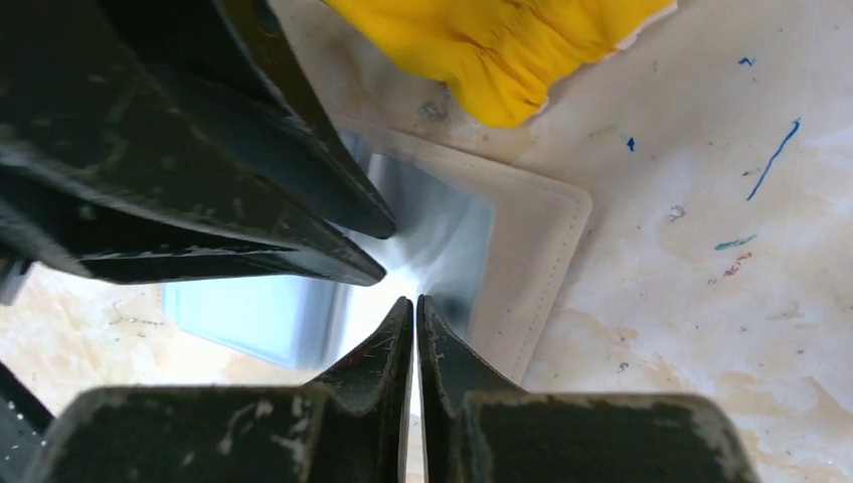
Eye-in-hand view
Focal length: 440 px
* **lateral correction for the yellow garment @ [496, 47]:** right
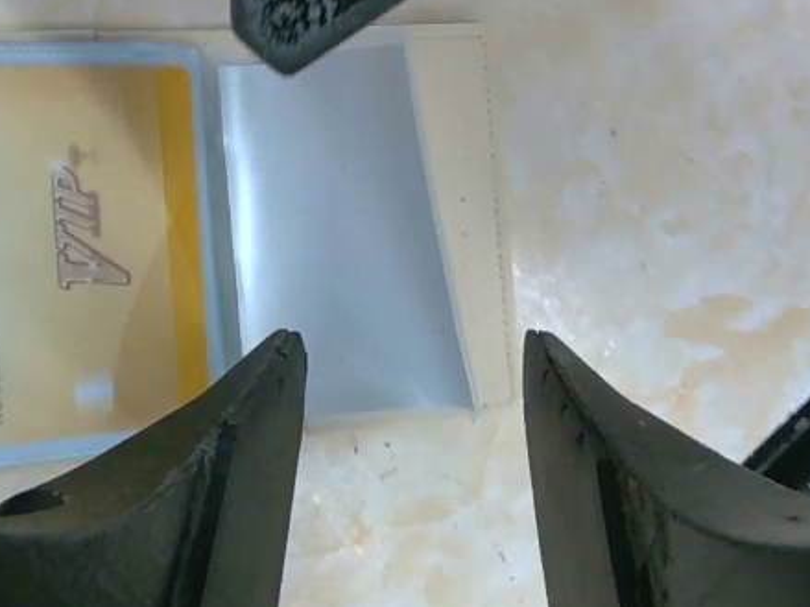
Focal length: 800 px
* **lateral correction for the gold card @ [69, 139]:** left
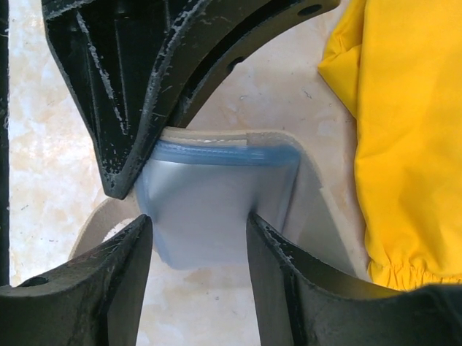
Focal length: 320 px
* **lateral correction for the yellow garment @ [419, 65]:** right
